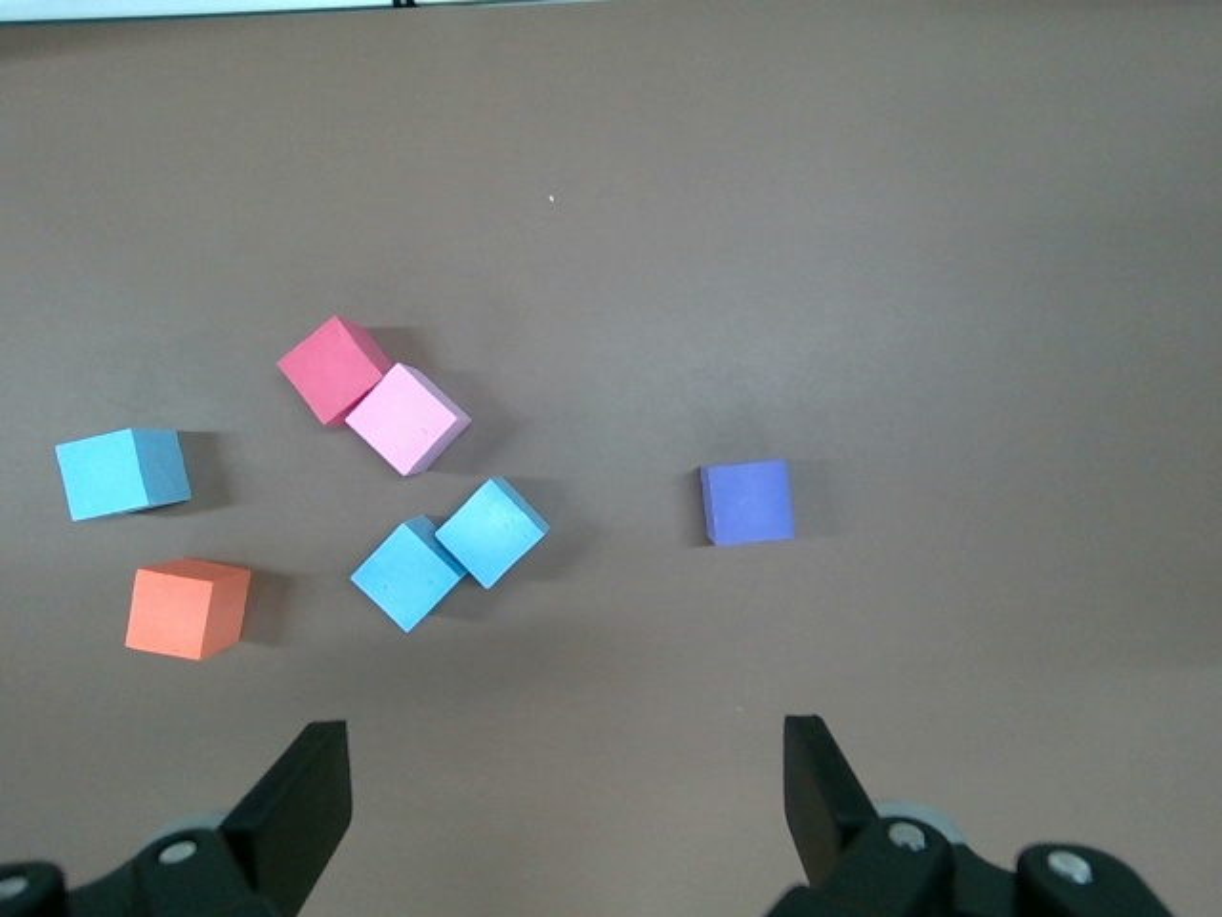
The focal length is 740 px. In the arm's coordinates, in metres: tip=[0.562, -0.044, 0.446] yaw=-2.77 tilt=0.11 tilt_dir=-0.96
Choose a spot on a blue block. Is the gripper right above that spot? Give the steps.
Blue block: pixel (493, 526)
Spot straight below the gripper: (612, 526)
Gap right in the picture: about -0.088 m
Gap up in the picture: about 0.008 m
Picture right, in the arm's axes = (cos(yaw), sin(yaw)) = (cos(-2.77), sin(-2.77)) = (-0.932, -0.363)
Picture up, in the arm's axes = (-sin(yaw), cos(yaw)) = (0.363, -0.932)
Move = gap right * picture right + gap up * picture up = -0.088 * (-0.932, -0.363) + 0.008 * (0.363, -0.932) = (0.085, 0.024) m
Goal = tip + move = (0.562, -0.044) + (0.085, 0.024) = (0.647, -0.020) m
Distance to move = sqrt(0.085^2 + 0.024^2) = 0.088 m
Lined up (within 0.02 m)? 0.088 >= 0.02, so no
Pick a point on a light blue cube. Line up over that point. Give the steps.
Light blue cube: pixel (409, 574)
Spot straight below the gripper: (612, 526)
Gap right in the picture: about -0.152 m
Gap up in the picture: about -0.028 m
Picture right, in the arm's axes = (cos(yaw), sin(yaw)) = (cos(-2.77), sin(-2.77)) = (-0.932, -0.363)
Picture up, in the arm's axes = (-sin(yaw), cos(yaw)) = (0.363, -0.932)
Move = gap right * picture right + gap up * picture up = -0.152 * (-0.932, -0.363) + (-0.028) * (0.363, -0.932) = (0.132, 0.081) m
Goal = tip + move = (0.562, -0.044) + (0.132, 0.081) = (0.694, 0.037) m
Distance to move = sqrt(0.132^2 + 0.081^2) = 0.155 m
Lined up before the move (within 0.02 m)? 0.155 >= 0.02, so no
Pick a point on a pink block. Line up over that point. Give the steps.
Pink block: pixel (405, 419)
Spot straight below the gripper: (612, 526)
Gap right in the picture: about -0.153 m
Gap up in the picture: about 0.089 m
Picture right, in the arm's axes = (cos(yaw), sin(yaw)) = (cos(-2.77), sin(-2.77)) = (-0.932, -0.363)
Picture up, in the arm's axes = (-sin(yaw), cos(yaw)) = (0.363, -0.932)
Move = gap right * picture right + gap up * picture up = -0.153 * (-0.932, -0.363) + 0.089 * (0.363, -0.932) = (0.175, -0.027) m
Goal = tip + move = (0.562, -0.044) + (0.175, -0.027) = (0.737, -0.071) m
Distance to move = sqrt(0.175^2 + (-0.027)^2) = 0.177 m
Lined up before the move (within 0.02 m)? 0.177 >= 0.02, so no
